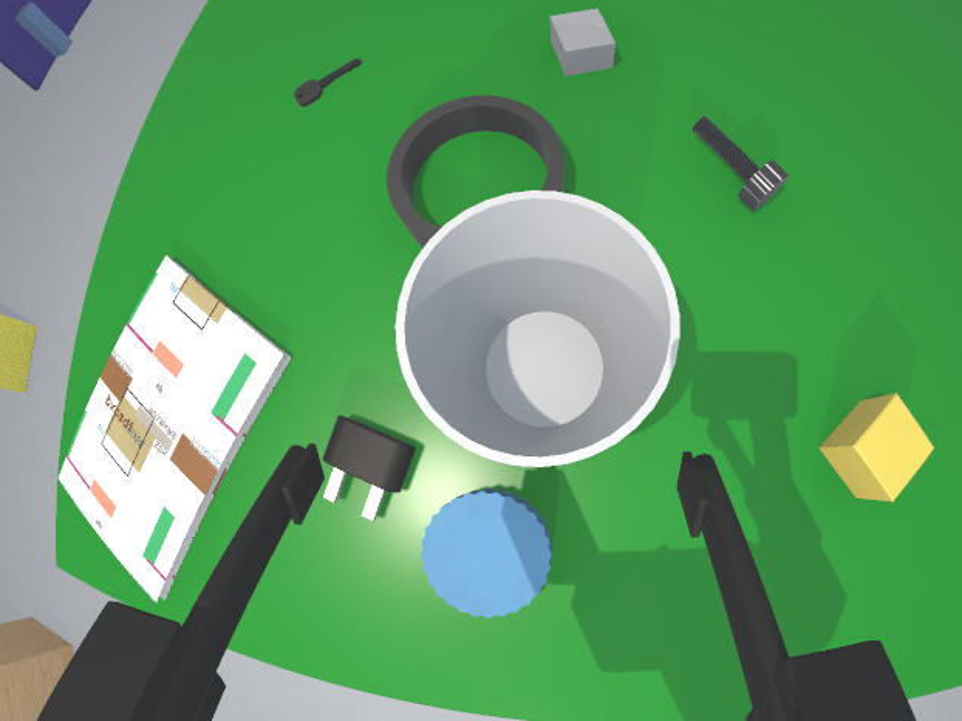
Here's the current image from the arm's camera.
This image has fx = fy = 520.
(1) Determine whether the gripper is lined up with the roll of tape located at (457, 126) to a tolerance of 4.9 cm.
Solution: no
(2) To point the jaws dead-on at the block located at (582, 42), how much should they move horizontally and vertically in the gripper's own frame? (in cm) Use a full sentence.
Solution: The lateral and vertical move bringing the gripper in line with the block located at (582, 42) is 3.0 cm right and 11.0 cm up.
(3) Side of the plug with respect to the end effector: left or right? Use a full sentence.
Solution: Relative to the gripper, the plug is on the left.
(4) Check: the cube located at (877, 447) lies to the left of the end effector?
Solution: no
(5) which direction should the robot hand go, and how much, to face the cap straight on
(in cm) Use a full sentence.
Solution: In the wrist camera view, aligning the jaws with the cap takes a move of 1.5 cm left and 10.9 cm down.
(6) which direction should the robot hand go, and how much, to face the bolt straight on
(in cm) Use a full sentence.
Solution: The alignment correction needed for the bolt in the end effector's frame is 11.1 cm right and 4.7 cm up.
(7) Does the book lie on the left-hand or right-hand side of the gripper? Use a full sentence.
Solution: To grasp the book, the jaws have to slide left.
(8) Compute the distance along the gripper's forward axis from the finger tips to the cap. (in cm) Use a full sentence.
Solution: The cap lies ahead of the gripper tips, along the gripper axis, by 7.5 cm.
